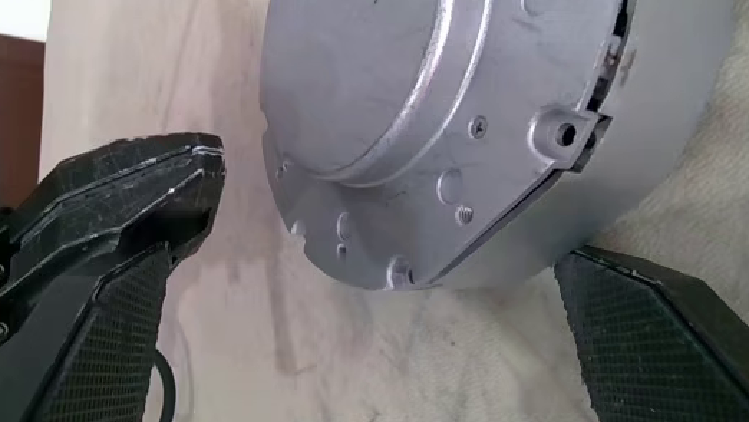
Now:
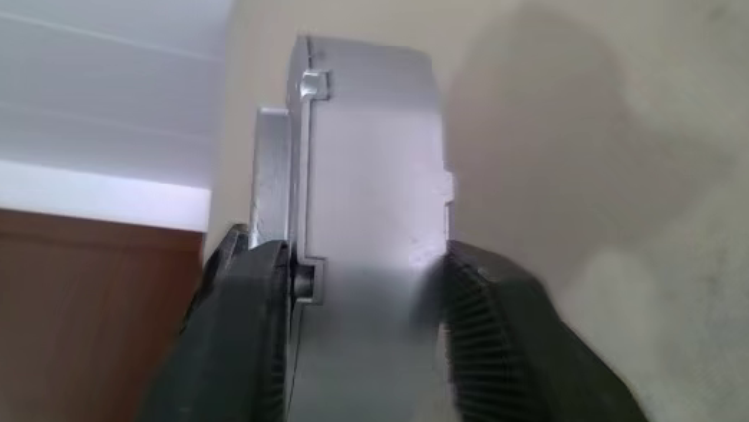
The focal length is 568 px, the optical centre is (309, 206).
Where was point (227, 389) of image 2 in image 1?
on the gripper
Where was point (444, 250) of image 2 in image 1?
on the gripper
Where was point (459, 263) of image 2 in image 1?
on the gripper
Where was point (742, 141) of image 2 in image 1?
out of view
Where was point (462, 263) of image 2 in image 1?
on the gripper
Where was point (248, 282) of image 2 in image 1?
on the gripper
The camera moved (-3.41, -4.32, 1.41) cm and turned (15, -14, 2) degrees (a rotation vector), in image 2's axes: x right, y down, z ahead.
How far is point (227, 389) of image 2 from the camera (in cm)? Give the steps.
In image 1: it moves with the camera, so can't triangulate
Depth by eye: about 6.2 cm
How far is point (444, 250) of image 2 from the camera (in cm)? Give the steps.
In image 1: it moves with the camera, so can't triangulate
Depth by eye: about 9.4 cm
